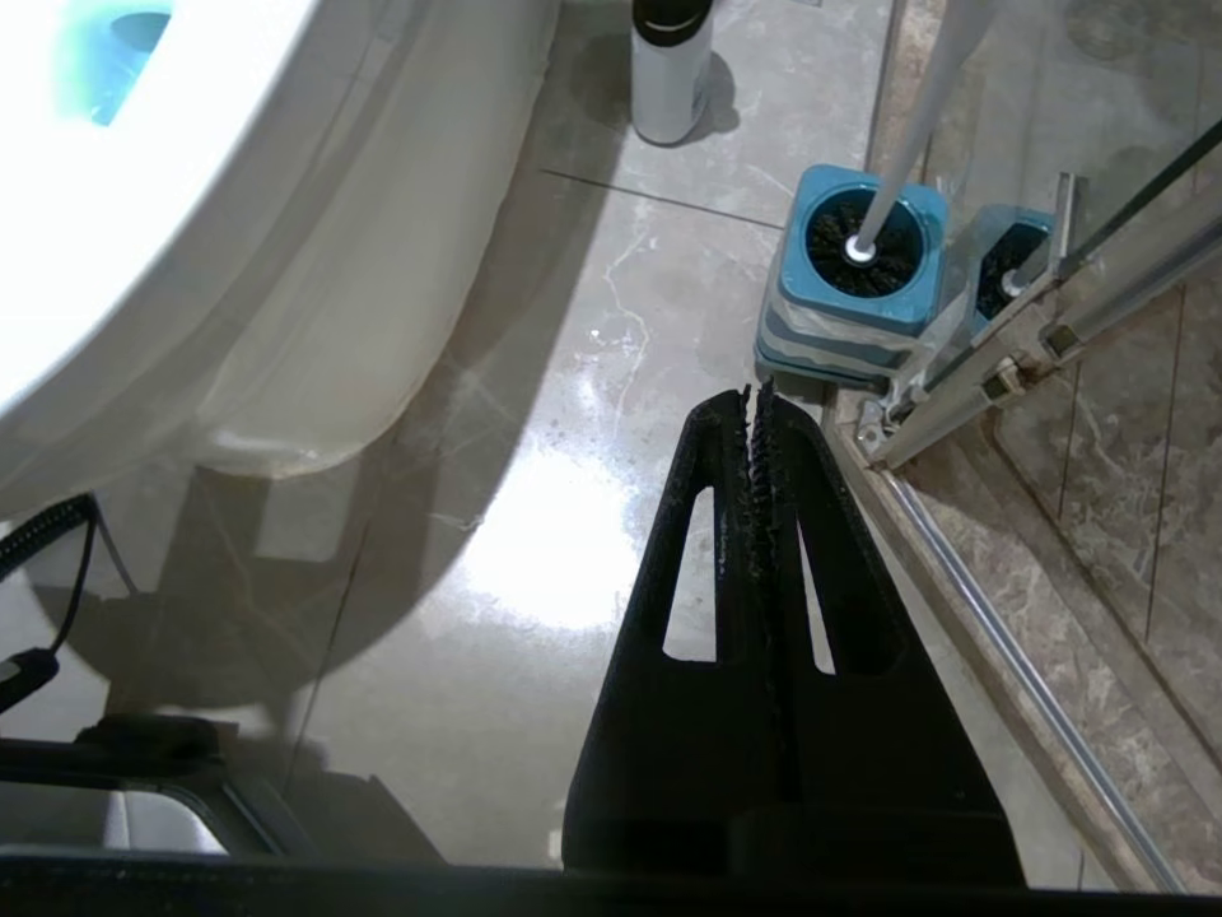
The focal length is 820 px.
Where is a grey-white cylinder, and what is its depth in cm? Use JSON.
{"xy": [670, 36], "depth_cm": 59.5}
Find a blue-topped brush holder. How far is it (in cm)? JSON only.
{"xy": [834, 335], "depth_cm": 55.6}
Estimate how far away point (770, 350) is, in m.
0.618
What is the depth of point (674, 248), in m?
0.712
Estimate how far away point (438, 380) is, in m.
0.679
